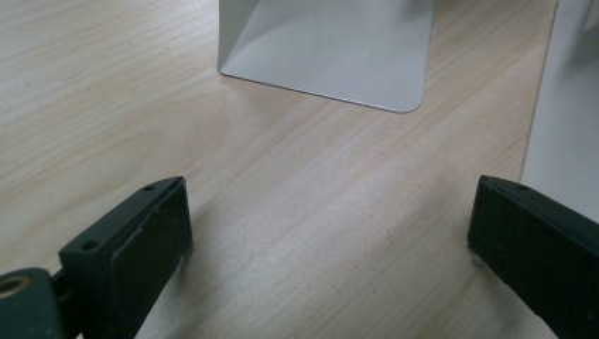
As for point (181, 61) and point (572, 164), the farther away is point (181, 61).
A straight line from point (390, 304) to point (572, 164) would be 8.9 centimeters long.
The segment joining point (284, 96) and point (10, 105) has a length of 11.2 centimeters.
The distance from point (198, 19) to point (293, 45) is 5.0 centimeters.
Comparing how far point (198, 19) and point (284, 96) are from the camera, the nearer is point (284, 96).
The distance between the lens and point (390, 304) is 9.2 centimeters.
